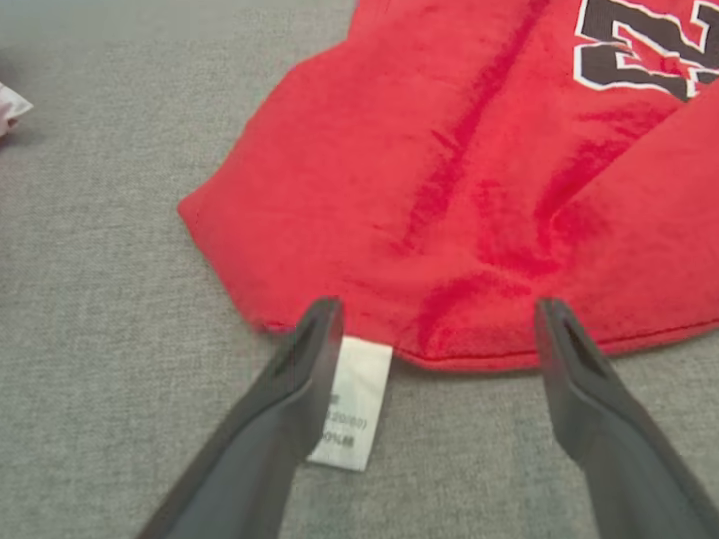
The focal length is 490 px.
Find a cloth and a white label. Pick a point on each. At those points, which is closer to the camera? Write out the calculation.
Cloth: pixel (484, 193), depth ≈ 16.9 cm
White label: pixel (350, 403), depth ≈ 12.2 cm
Compare the depths: 12.2 < 16.9
Closer to the camera: white label
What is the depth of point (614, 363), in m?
0.138
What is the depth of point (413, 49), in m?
0.186
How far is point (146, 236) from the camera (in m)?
0.165
